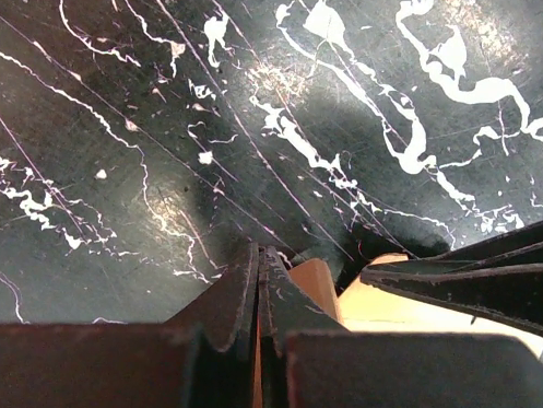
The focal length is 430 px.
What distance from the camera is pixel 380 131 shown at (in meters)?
0.20

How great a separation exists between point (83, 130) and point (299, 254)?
119mm

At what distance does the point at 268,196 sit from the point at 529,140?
135 mm

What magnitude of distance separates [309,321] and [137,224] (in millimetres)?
142

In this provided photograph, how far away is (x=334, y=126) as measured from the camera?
201 millimetres

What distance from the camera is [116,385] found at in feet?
0.10

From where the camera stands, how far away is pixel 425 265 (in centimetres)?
15.6

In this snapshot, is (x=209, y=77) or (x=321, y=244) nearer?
(x=209, y=77)

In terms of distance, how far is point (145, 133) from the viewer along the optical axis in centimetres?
19.1

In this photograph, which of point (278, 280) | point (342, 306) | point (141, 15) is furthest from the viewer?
point (342, 306)

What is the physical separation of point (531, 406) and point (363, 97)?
0.18 m

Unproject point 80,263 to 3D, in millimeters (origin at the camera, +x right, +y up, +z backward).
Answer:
(-94, -29, -206)

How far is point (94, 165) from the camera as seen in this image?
19.3 centimetres

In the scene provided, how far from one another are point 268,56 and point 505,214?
0.15 metres

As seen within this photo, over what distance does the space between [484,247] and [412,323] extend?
0.09 metres

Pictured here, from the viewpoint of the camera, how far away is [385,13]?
188 mm

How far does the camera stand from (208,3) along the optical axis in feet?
0.58

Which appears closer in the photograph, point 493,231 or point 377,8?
point 377,8

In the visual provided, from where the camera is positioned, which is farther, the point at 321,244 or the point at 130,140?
the point at 321,244

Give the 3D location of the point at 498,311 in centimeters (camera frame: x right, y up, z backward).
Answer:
(6.2, -2.9, -11.7)

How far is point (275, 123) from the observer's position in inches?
7.76

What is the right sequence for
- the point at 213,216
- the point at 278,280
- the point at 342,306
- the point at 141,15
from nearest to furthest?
the point at 278,280
the point at 141,15
the point at 213,216
the point at 342,306

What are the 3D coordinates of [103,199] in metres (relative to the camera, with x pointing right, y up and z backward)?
(-0.079, 0.002, -0.198)
